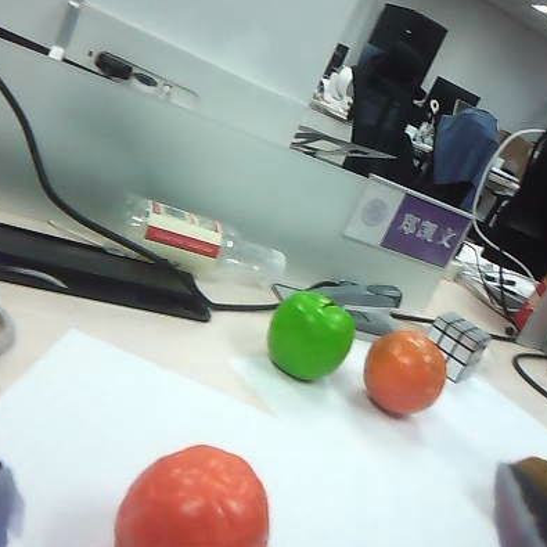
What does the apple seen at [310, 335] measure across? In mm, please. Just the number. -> 76
